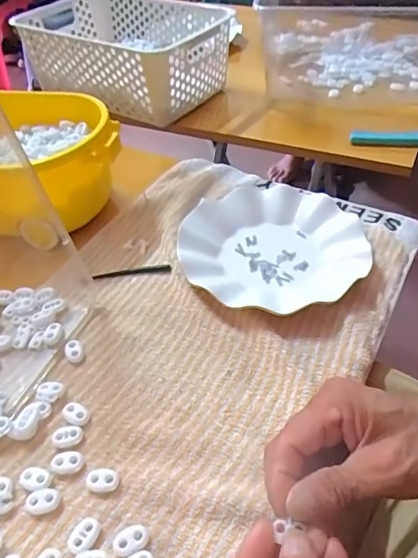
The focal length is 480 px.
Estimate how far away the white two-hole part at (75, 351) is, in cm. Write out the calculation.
Endpoints: (74, 339), (74, 364)
Actual size ≈ 2.1 cm
Size in pixels = 364 - 339 = 25 px
Distance from the camera = focal length * actual size / size in pixels = 480 * 2.1 / 25 = 40.3 cm
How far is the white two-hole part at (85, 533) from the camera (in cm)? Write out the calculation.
Endpoints: (94, 518), (73, 554)
Actual size ≈ 2.7 cm
Size in pixels = sqrt((94 - 73)^2 + (554 - 518)^2) = 42 px
Distance from the camera = focal length * actual size / size in pixels = 480 * 2.7 / 42 = 30.9 cm
